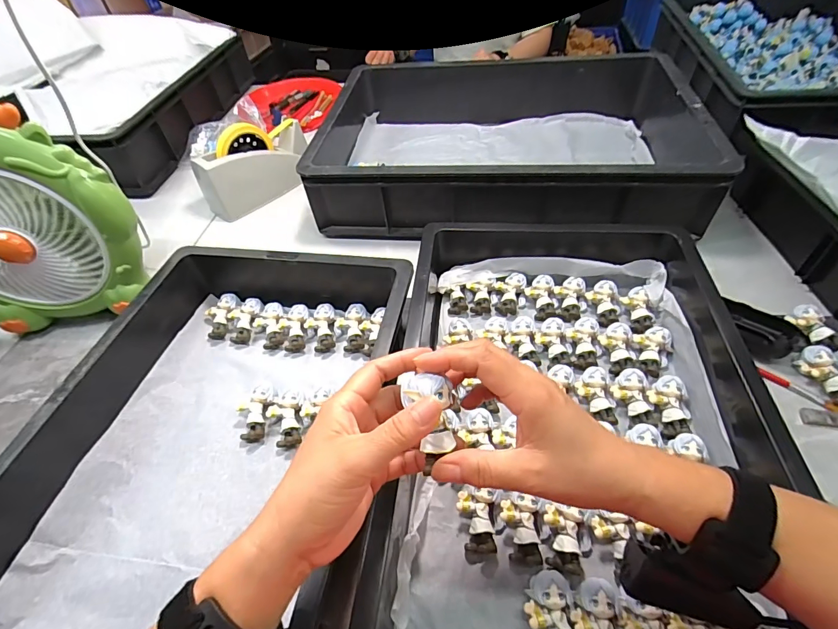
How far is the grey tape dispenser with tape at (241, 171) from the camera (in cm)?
69.7
